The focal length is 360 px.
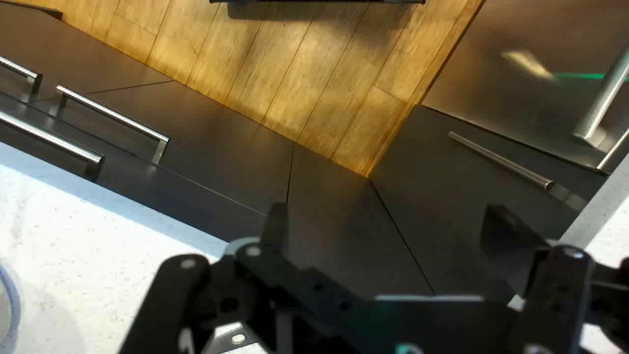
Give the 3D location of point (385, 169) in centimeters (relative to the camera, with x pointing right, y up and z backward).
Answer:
(21.1, 2.6, -110.5)

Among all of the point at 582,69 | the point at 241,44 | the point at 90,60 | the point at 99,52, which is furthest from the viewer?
the point at 241,44

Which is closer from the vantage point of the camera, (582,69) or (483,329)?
(483,329)

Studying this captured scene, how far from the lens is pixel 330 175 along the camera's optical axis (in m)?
1.020

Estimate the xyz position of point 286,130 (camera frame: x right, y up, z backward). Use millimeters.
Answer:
(-103, 161, -1203)

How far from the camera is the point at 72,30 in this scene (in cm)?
104.5

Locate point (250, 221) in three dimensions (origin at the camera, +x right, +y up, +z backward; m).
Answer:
(-0.095, -0.061, -0.512)

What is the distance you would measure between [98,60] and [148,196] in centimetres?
64.9

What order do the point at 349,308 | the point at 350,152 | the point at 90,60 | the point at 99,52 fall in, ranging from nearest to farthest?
the point at 349,308, the point at 90,60, the point at 99,52, the point at 350,152

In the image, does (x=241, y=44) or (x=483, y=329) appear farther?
(x=241, y=44)

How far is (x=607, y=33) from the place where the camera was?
0.479 m

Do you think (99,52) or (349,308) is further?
(99,52)

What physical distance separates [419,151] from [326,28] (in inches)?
19.59

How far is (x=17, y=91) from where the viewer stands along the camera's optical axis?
52.5cm

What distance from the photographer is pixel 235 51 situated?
1.134m

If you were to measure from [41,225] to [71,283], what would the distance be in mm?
69

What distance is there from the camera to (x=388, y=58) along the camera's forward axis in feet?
3.759

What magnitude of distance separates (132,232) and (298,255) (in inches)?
8.29

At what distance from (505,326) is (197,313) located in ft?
0.249

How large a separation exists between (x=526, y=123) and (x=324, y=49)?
731 millimetres

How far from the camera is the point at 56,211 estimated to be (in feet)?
1.129

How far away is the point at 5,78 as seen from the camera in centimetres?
54.1

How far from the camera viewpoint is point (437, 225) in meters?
0.675
